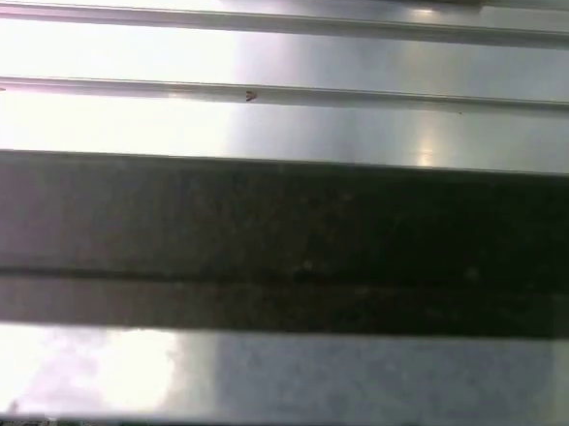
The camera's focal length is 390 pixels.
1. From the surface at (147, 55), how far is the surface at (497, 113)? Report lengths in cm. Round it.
19 cm
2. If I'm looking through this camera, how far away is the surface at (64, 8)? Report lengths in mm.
That's 209 mm.
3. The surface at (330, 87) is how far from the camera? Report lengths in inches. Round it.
Roughly 8 in from the viewpoint.
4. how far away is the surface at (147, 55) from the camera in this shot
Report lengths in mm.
I'd estimate 209 mm.
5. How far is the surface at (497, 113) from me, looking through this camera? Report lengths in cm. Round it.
About 21 cm from the camera.
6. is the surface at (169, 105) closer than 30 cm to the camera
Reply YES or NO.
YES
